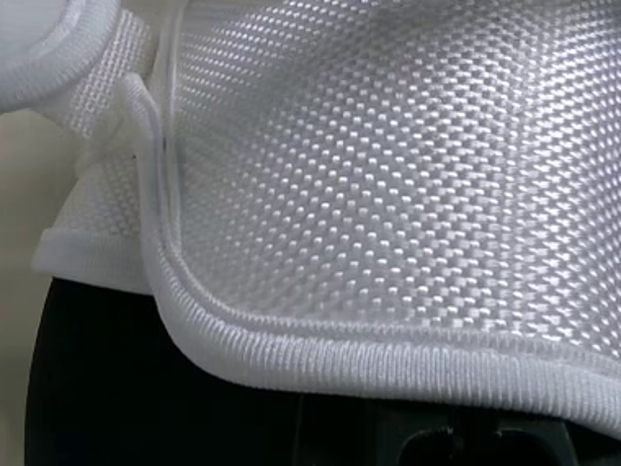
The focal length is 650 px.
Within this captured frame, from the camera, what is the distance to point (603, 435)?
59mm

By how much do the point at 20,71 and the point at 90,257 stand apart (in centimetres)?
2.6

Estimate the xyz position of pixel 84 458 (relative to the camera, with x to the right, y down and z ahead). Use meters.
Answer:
(-0.032, 0.032, 0.097)

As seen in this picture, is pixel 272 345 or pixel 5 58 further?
pixel 5 58

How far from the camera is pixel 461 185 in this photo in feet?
0.208

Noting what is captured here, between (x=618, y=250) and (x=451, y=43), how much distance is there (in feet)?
0.095

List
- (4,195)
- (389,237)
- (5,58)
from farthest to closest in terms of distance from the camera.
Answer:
(4,195), (5,58), (389,237)

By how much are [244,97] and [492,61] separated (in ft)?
0.096

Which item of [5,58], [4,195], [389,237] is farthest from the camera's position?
[4,195]

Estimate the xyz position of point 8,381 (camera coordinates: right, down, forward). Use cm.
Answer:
(-4.8, 2.4, 11.0)

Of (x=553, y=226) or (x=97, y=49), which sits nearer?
(x=553, y=226)

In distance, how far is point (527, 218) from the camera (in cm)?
6.3

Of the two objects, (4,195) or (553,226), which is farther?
(4,195)

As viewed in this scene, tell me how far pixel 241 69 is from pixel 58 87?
0.029 meters

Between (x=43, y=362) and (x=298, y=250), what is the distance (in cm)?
5.8

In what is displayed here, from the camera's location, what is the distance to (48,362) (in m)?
0.104

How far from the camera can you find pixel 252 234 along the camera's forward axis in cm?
6.9

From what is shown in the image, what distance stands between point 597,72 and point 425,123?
0.077 feet

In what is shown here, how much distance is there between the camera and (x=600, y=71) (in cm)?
7.2

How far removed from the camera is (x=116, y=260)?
0.090 meters

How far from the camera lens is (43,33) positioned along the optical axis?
89 millimetres

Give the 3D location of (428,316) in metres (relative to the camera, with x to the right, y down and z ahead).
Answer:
(0.011, 0.008, 0.059)

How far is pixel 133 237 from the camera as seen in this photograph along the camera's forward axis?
0.089 metres
